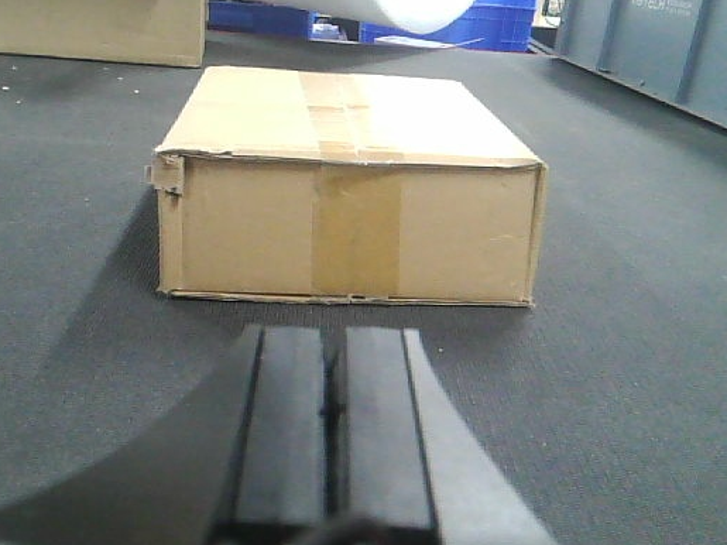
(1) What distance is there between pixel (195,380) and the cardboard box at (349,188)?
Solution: 0.142 m.
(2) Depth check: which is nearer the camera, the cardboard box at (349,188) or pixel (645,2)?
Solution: The cardboard box at (349,188).
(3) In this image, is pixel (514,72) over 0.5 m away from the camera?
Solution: Yes.
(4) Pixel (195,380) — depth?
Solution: 0.320 m.
